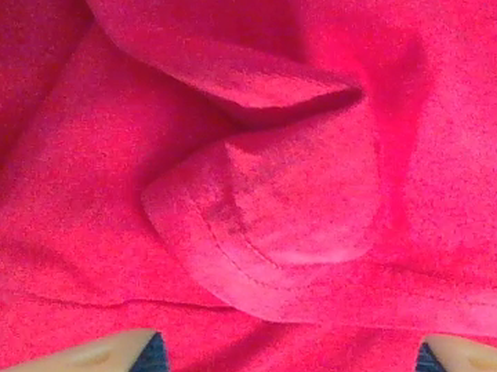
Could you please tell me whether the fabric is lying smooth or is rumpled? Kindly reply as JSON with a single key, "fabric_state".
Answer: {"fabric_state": "rumpled"}
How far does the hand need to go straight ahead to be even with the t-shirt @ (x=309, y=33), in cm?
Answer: About 6.0cm along the axis.
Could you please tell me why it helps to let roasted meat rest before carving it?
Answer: Resting helps the meat hold on to its juices, so less liquid runs out when it is carved.
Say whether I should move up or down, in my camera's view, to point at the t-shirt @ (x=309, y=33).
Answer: The gripper should go up.
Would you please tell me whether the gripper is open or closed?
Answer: The gripper is open, with its two fingertips well apart.
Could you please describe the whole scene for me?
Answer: A piece of reddish-pink cloth, possibly a garment, fills the view, with creases and a turned-over section near the middle. A line of stitching runs along its edge, and there is a darker smudge-like patch on the folded part. The tips of two pale gripper fingers show at the bottom left and bottom right corners.
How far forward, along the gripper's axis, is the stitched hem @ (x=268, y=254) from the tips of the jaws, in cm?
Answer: Around 3.5cm forward.
